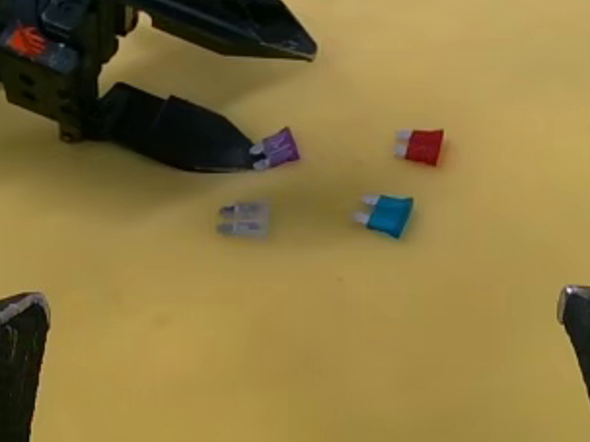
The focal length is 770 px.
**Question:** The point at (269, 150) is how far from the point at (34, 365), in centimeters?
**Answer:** ~19.8 cm

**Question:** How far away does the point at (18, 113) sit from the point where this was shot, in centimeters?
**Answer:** ~30.5 cm

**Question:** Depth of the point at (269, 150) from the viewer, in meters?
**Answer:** ~0.288 m

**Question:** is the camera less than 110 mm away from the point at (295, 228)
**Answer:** no

